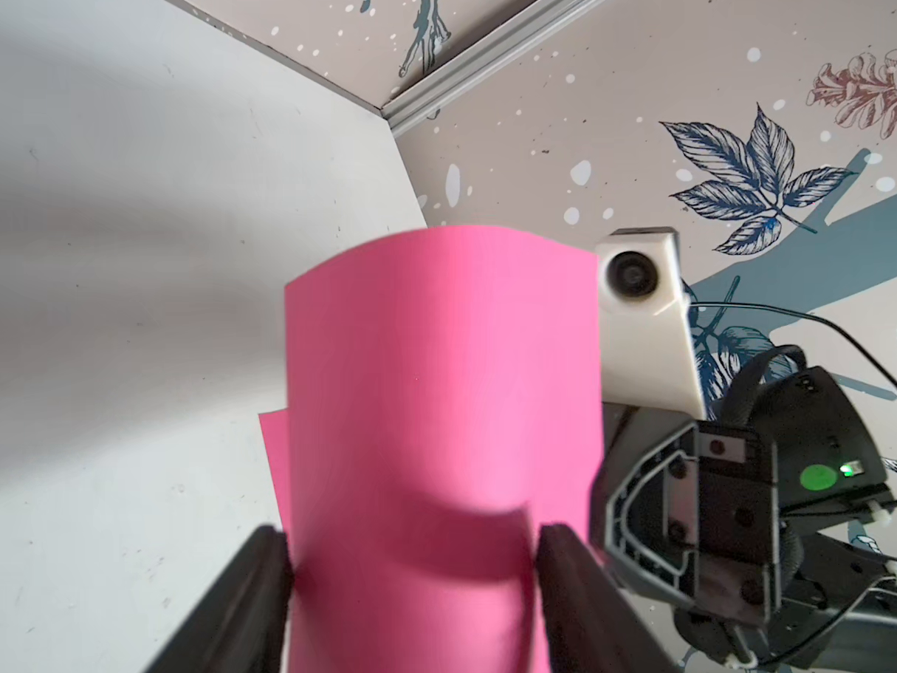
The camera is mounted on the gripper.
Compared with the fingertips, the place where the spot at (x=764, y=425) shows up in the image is higher.
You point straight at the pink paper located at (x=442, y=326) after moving 0.4 cm right and 4.1 cm up.
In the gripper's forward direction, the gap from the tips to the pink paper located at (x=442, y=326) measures 0.8 cm.
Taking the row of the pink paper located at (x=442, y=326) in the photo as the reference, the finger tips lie below it.
